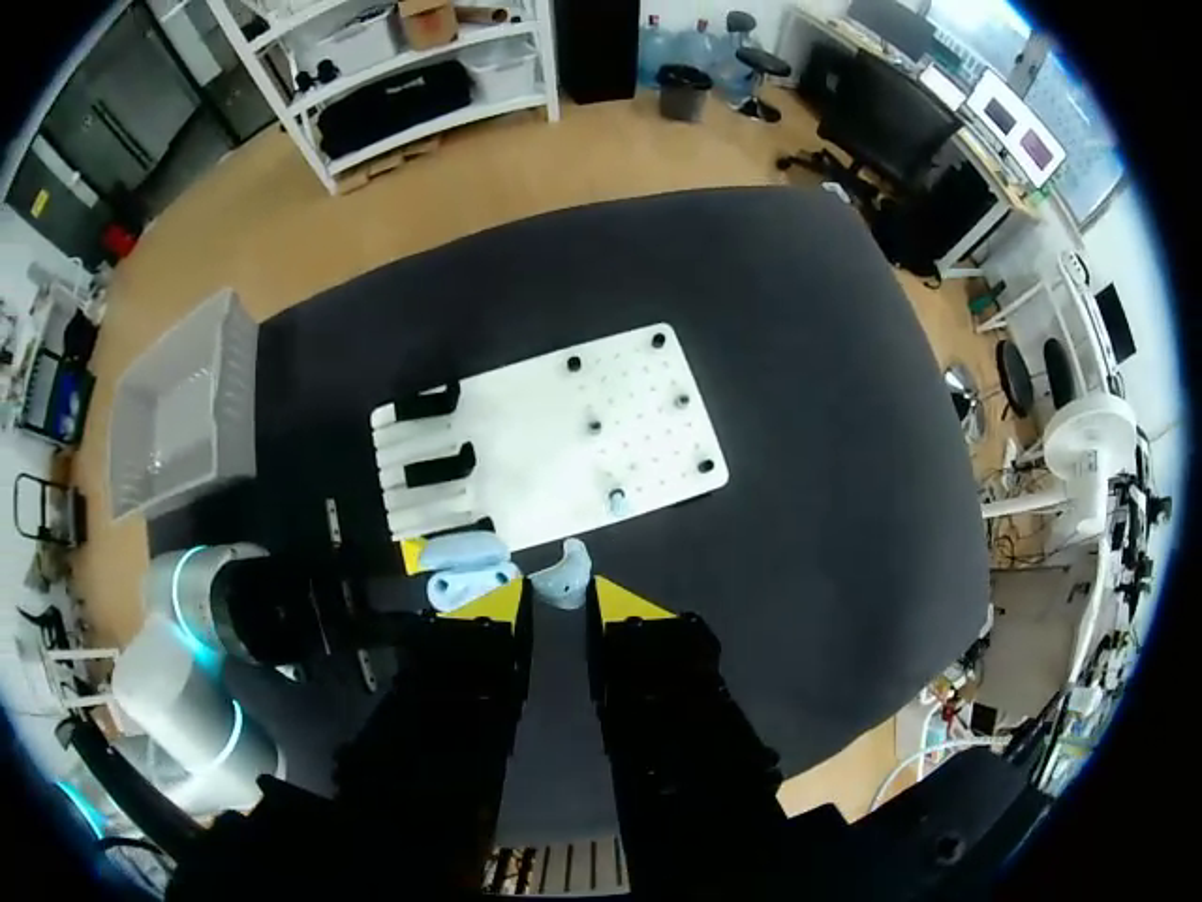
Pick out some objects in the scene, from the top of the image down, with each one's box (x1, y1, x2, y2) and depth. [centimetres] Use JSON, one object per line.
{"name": "white metal shelf", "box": [329, 92, 547, 175], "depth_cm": 132.4}
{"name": "white pegboard", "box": [372, 323, 729, 551], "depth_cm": 33.6}

